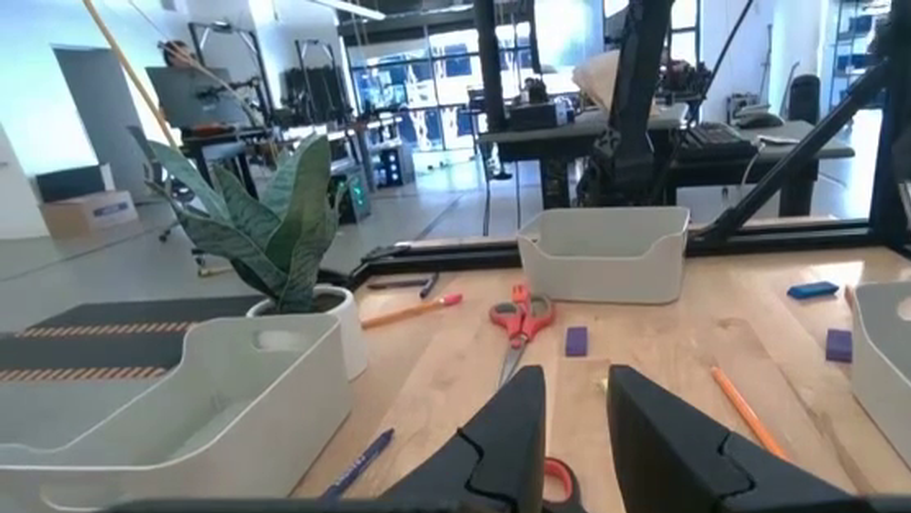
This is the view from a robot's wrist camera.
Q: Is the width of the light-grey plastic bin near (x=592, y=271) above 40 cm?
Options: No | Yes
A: No
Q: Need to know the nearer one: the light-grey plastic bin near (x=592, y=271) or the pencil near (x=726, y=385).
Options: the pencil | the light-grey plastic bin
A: the pencil
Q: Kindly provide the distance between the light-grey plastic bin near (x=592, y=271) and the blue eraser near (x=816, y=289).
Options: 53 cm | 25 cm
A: 25 cm
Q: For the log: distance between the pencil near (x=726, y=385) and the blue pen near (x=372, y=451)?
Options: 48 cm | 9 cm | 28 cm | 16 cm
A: 28 cm
